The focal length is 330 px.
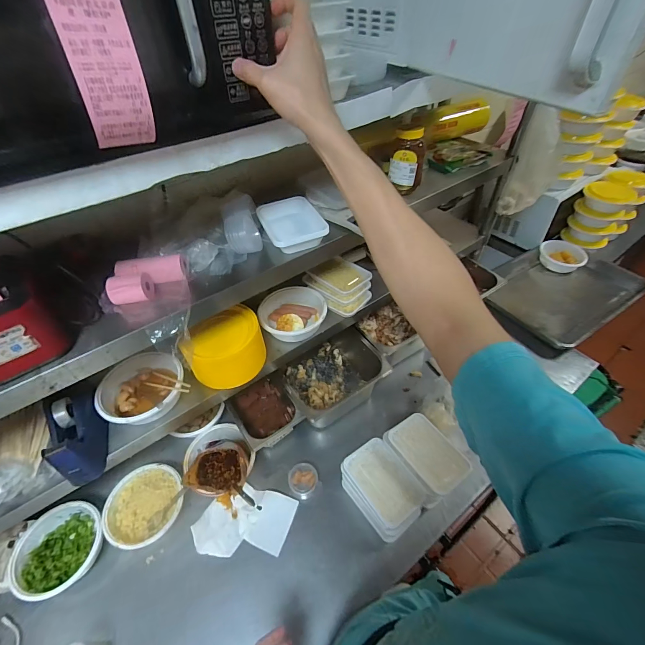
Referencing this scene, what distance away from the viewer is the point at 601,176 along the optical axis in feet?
4.845

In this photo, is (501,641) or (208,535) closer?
(501,641)

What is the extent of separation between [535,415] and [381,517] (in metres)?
0.542

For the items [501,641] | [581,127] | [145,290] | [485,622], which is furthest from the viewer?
[581,127]

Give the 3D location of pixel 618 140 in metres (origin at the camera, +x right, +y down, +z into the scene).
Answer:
(1.243, -0.765, 1.379)

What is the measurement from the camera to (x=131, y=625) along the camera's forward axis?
0.655 meters

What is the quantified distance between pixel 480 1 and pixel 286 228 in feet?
1.520

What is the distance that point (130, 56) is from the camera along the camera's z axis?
302 mm

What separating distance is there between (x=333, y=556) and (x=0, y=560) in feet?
2.265

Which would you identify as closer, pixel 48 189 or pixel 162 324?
pixel 48 189

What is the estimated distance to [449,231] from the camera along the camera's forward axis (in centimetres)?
117.1

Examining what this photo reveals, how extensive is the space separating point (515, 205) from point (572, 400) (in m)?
1.004

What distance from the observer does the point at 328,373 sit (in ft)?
3.383

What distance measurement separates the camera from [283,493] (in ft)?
2.688

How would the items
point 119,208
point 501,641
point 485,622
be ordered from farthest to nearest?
point 119,208 → point 485,622 → point 501,641

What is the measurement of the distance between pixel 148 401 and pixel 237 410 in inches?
10.16

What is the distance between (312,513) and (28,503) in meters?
0.556

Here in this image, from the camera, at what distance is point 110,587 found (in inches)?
27.52

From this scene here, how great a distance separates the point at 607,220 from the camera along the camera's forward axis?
4.480 ft

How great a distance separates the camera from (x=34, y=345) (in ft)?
1.495

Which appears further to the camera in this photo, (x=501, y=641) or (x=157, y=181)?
(x=157, y=181)

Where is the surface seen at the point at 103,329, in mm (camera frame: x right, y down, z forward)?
(-362, 11, 542)

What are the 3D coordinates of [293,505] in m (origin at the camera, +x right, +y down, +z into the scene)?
(-0.069, 0.436, 0.780)
